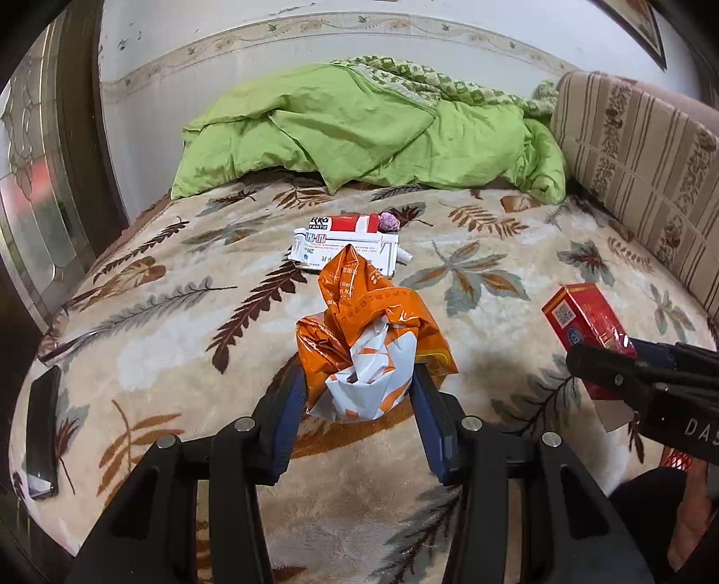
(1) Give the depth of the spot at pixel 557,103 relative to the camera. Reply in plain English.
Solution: The spot at pixel 557,103 lies at roughly 19 inches from the camera.
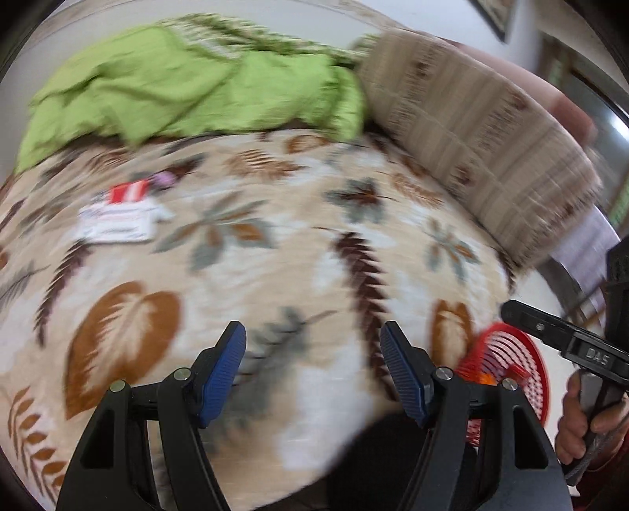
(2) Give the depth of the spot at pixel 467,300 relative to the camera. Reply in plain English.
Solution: The spot at pixel 467,300 lies at roughly 12 inches from the camera.
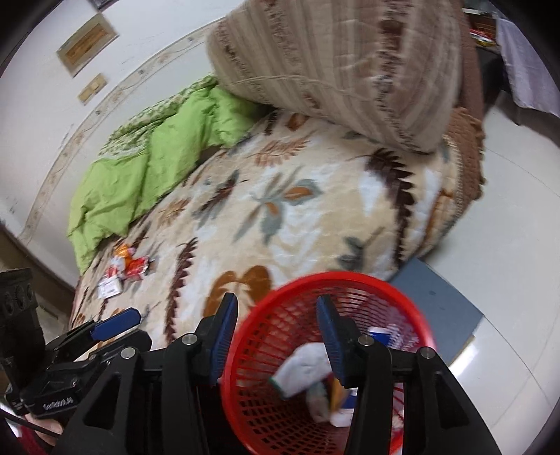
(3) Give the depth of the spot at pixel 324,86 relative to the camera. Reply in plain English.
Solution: The spot at pixel 324,86 lies at roughly 12 inches from the camera.
